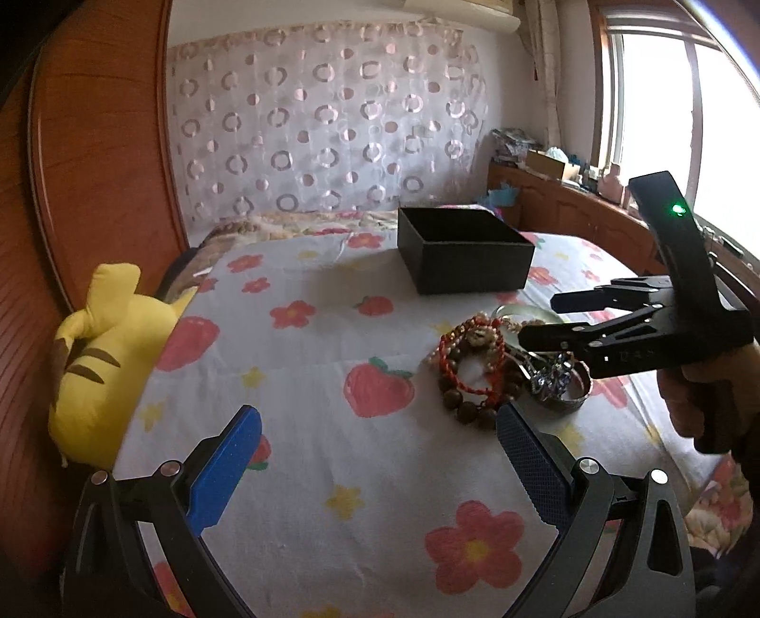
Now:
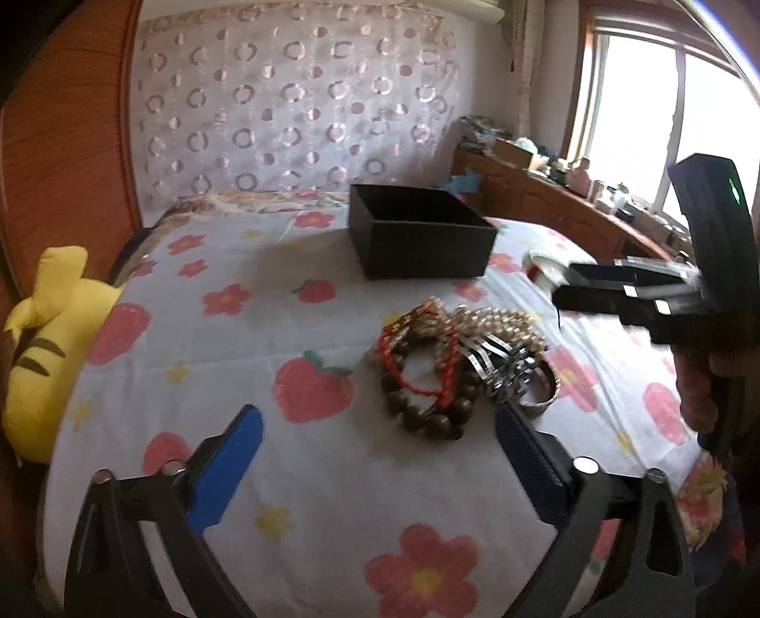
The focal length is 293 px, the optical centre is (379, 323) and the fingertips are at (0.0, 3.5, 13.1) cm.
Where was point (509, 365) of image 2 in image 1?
[549, 367]
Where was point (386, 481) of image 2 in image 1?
[443, 465]
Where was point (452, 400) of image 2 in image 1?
[500, 397]
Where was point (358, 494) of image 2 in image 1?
[419, 476]
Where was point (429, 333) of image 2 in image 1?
[480, 342]
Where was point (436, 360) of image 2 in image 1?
[487, 364]
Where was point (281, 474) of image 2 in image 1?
[352, 461]
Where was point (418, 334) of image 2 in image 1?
[470, 342]
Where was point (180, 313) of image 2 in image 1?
[249, 325]
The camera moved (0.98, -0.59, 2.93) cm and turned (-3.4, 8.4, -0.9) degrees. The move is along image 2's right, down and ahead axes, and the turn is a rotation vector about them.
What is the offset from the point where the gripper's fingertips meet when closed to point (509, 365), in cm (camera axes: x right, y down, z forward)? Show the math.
In image 1: (549, 367)
Lens distortion: too large to triangulate
Depth ≈ 17.5 cm
Right of the camera ≈ 8.4 cm
Down from the camera ≈ 2.7 cm
Offset = (right, down, depth) - fingertips = (8.4, 2.7, 17.5) - (0.0, 3.5, 13.1) = (8.4, -0.8, 4.4) cm
Would the fingertips close on that exact spot? no
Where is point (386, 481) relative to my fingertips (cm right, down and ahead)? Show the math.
In image 1: (443, 465)
Lens distortion: significant, but it mostly cancels in the depth
Corrected for the turn = (443, 465) rotated by (3.4, -8.4, 0.9) degrees = (396, 442)
Parallax in y = 442 - 481 = -39 px
Pixels from centre = 442 - 323 = 119 px
Depth = (focal length * move down - pixels from centre * move ahead) / parallax = (293 * (-0.59) - 119 * 2.93) / (-39) = (-172.87 - 348.67) / (-39) = -521.54 / (-39) = 13.4 cm
Right of the camera ≈ 0.3 cm
Down from the camera ≈ 8.0 cm
Offset = (right, down, depth) - fingertips = (0.3, 8.0, 13.4) - (0.0, 3.5, 13.1) = (0.3, 4.5, 0.3) cm
Would the fingertips close on that exact spot? no
